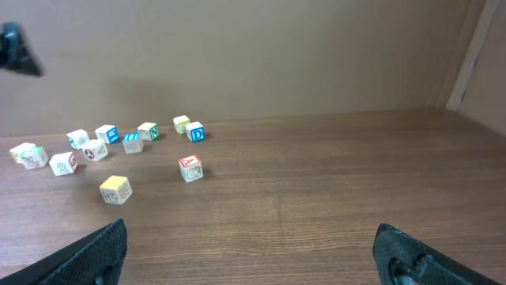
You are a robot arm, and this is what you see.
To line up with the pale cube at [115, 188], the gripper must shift left.
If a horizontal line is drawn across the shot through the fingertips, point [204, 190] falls above it.
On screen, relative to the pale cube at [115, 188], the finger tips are lower.
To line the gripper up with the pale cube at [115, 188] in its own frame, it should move 19.9 cm to the left and 14.6 cm down.
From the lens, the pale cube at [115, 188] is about 37.2 cm away.
